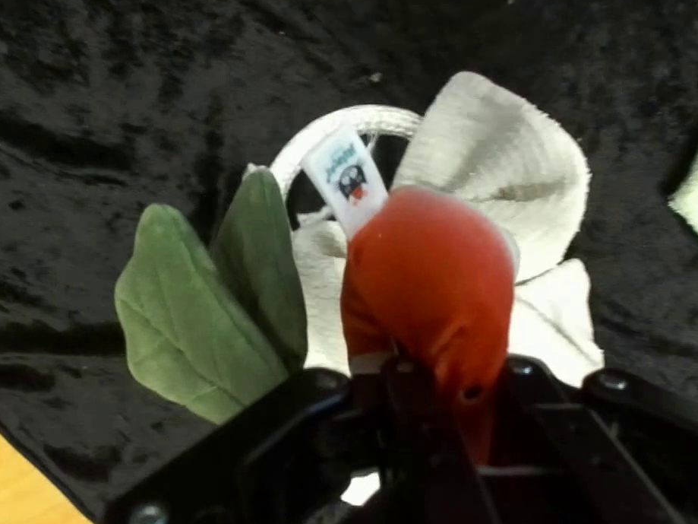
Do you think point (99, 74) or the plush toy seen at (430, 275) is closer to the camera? plush toy seen at (430, 275)
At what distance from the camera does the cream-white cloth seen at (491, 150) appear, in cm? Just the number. 25.7
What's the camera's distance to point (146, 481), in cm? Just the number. 9.0
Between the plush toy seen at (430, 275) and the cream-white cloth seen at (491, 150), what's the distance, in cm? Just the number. 14.2
